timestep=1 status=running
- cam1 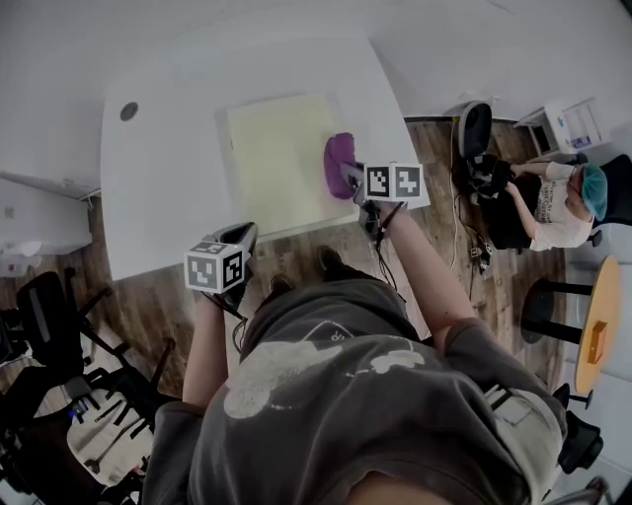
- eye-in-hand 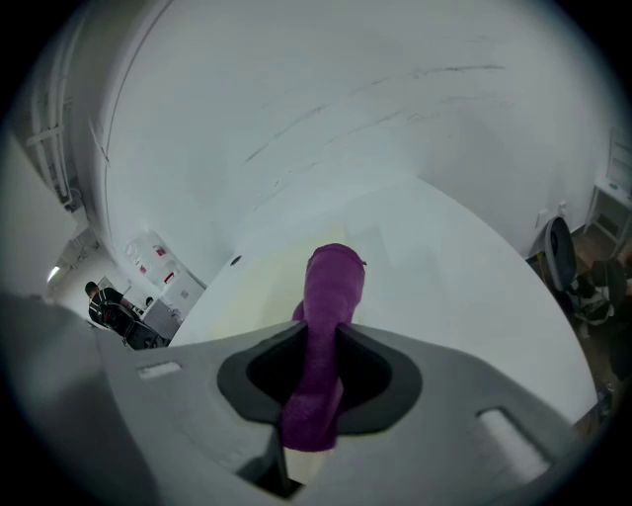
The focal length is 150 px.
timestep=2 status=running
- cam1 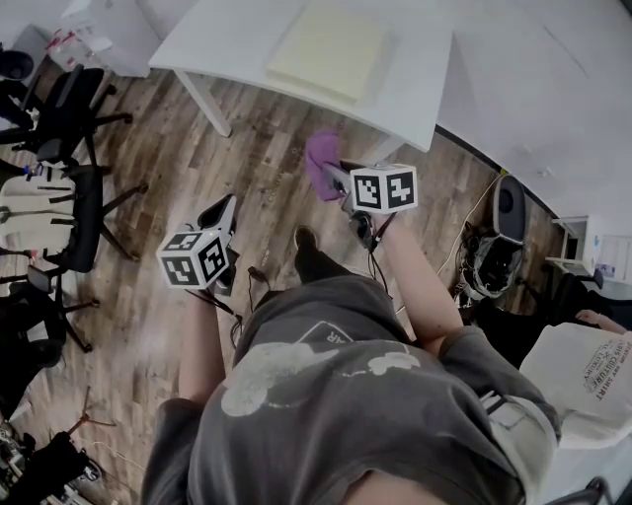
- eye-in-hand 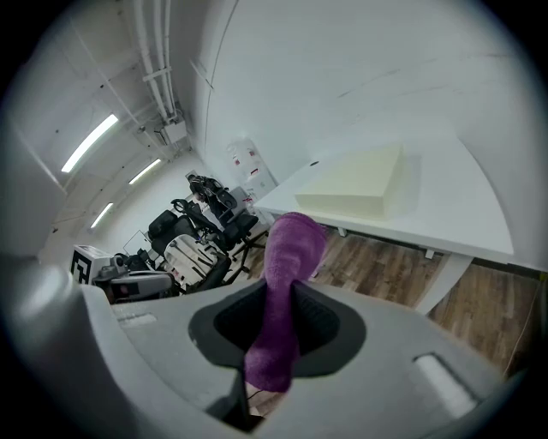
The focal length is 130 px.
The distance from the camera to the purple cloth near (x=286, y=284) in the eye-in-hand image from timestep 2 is 0.09 m.
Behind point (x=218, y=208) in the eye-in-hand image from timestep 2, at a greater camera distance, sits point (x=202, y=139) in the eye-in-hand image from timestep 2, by 0.65 m.
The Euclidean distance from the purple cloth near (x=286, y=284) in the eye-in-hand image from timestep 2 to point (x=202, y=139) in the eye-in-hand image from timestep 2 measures 4.01 m.
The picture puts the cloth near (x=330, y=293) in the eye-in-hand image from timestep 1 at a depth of 0.10 m.
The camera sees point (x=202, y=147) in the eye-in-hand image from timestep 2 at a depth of 3.28 m.
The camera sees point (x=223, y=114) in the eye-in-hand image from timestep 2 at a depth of 1.43 m.
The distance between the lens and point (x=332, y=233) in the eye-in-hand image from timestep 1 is 0.40 m.
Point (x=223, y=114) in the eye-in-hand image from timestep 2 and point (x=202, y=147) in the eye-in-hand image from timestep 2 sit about 2.46 m from each other.
